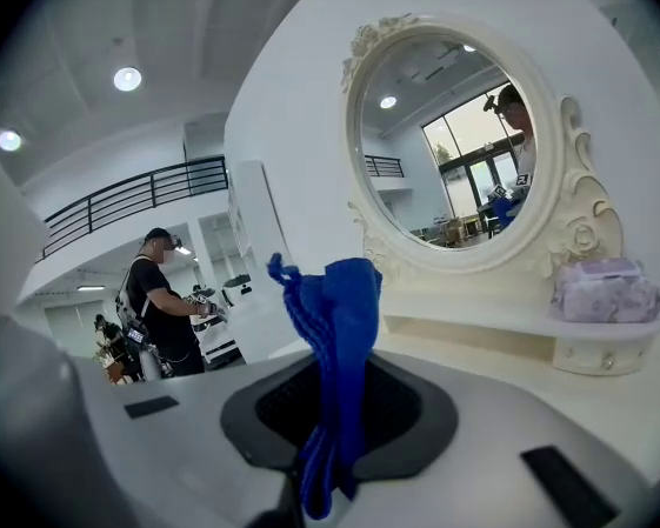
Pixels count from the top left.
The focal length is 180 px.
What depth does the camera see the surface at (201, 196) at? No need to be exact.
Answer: 276 centimeters.
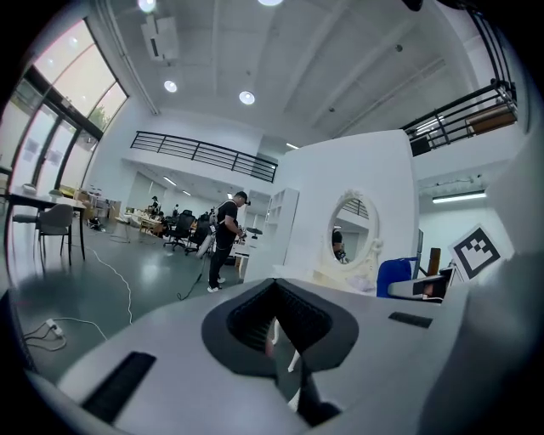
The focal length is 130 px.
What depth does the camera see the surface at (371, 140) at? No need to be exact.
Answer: 90 centimeters.
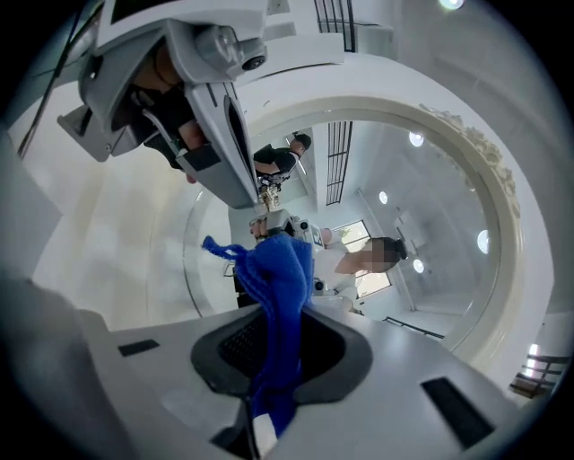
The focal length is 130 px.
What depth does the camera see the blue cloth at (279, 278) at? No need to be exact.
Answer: 9 centimeters.
